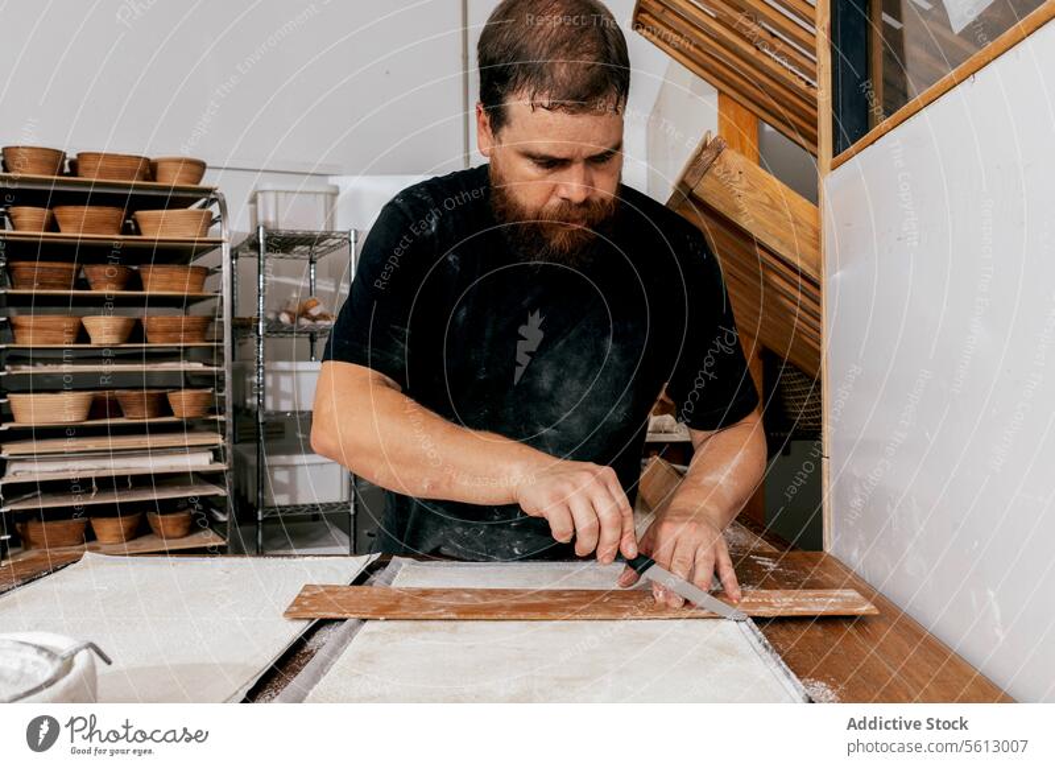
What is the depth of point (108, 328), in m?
2.037
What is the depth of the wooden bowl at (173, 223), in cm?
208.8
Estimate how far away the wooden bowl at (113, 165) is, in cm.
203.3
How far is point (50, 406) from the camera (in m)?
2.033
